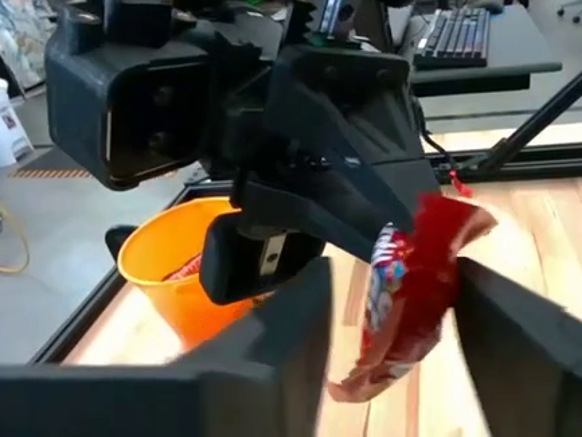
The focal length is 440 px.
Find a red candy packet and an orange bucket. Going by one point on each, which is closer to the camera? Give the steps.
Red candy packet: at (413, 261), depth ≈ 10.1 cm
Orange bucket: at (165, 242), depth ≈ 51.1 cm
Comparison: 10.1 < 51.1
Answer: red candy packet
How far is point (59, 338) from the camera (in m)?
0.51
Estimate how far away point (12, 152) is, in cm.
342.7
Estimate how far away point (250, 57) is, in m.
0.17
